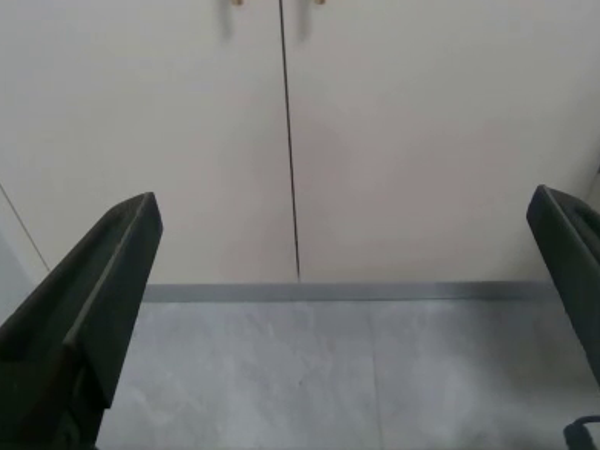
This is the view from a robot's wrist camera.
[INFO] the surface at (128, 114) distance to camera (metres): 0.612
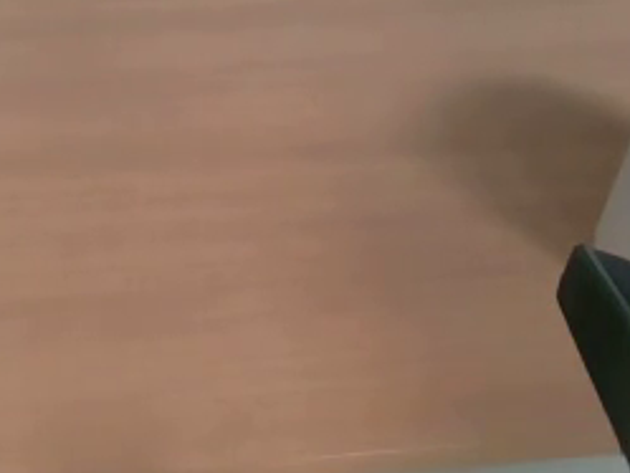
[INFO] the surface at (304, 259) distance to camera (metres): 0.472
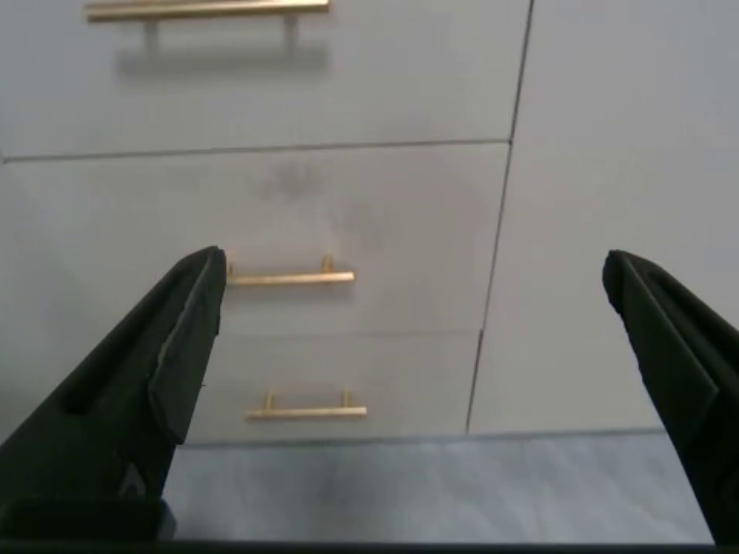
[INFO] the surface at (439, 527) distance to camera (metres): 0.738
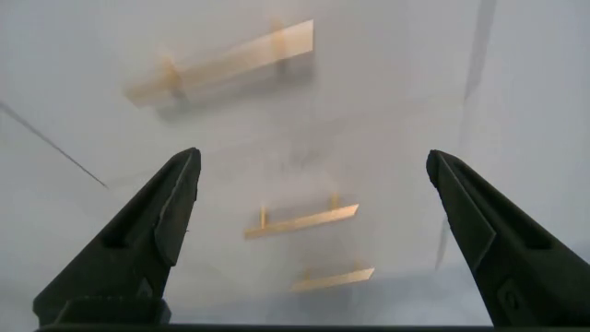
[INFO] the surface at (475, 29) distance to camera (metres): 0.249
